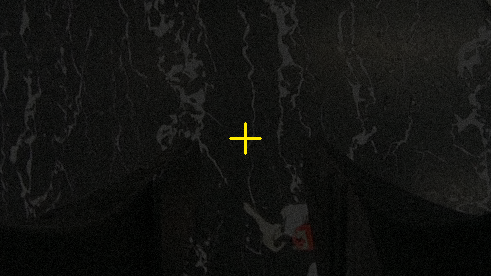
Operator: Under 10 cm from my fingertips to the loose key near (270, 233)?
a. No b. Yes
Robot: a. No
